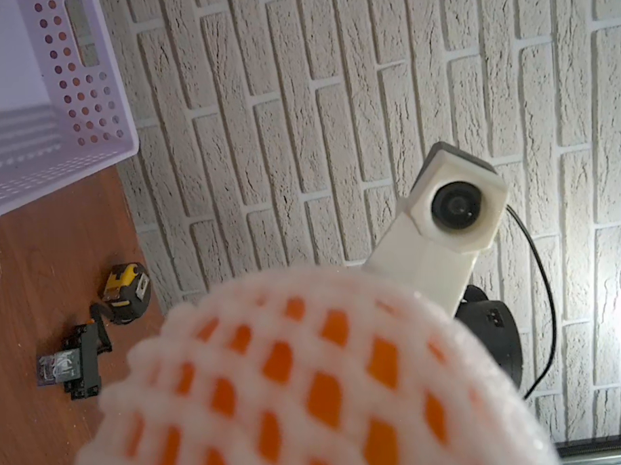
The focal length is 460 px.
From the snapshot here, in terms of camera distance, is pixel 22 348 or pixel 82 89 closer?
pixel 22 348

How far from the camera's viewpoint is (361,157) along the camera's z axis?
649 millimetres

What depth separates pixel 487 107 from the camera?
2.005 feet

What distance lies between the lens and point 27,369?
0.422 metres

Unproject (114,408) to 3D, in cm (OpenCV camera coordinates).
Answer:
(-3.2, 2.7, 7.7)

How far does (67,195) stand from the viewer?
1.686 ft

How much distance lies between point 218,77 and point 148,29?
110mm

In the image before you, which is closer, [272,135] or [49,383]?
[49,383]

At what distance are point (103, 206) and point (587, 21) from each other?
0.655m

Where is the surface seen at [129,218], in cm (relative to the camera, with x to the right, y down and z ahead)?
(-25.2, -1.8, 64.3)

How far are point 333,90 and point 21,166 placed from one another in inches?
14.93

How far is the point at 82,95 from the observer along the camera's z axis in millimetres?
498

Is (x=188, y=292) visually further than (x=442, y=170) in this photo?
Yes

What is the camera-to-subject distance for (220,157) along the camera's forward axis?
669mm

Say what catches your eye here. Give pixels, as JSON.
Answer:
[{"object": "orange", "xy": [315, 429]}]

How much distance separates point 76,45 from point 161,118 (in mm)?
180

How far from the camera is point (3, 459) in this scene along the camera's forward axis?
1.251 ft

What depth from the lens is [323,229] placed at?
691 millimetres
